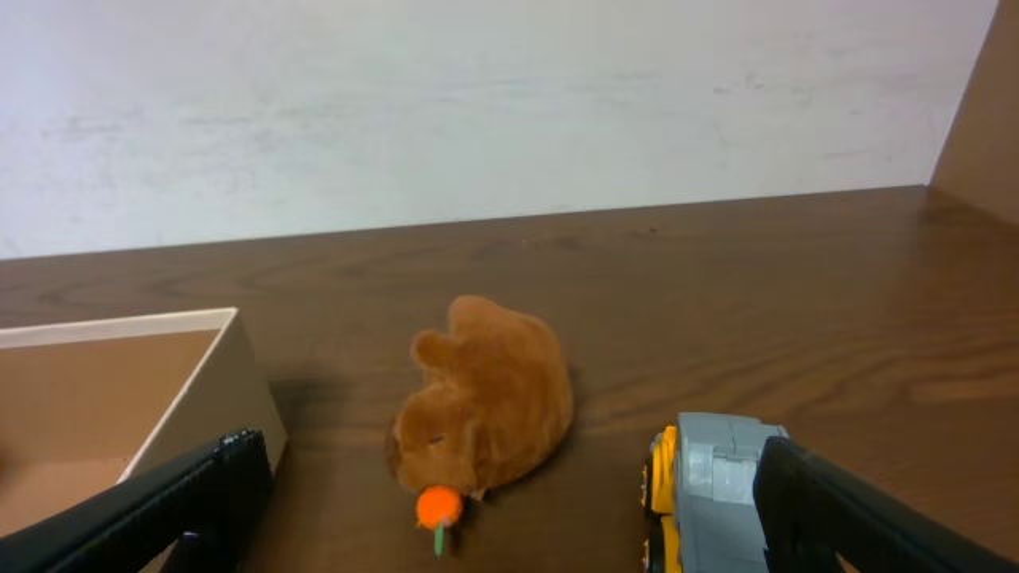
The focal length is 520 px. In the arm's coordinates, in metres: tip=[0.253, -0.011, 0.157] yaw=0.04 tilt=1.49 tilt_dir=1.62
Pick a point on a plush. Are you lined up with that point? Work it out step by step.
Plush: pixel (489, 397)
Where the gripper would land if lowered straight down: below the picture
Gap right in the picture ≈ -0.021 m
Gap up in the picture ≈ 0.135 m
Picture right, in the arm's axes = (cos(yaw), sin(yaw)) = (cos(0.04), sin(0.04)) = (0.999, 0.040)
Picture up, in the arm's axes = (-sin(yaw), cos(yaw)) = (-0.040, 0.999)
Move = gap right × picture right + gap up × picture up = -0.021 × (0.999, 0.040) + 0.135 × (-0.040, 0.999) = (-0.026, 0.134) m
Target = tip + move = (0.253, -0.011) + (-0.026, 0.134) = (0.227, 0.123) m
Length of the move = √((-0.026)² + 0.134²) = 0.136 m
Lined up (within 0.02 m)? 0.136 ≥ 0.02, so no
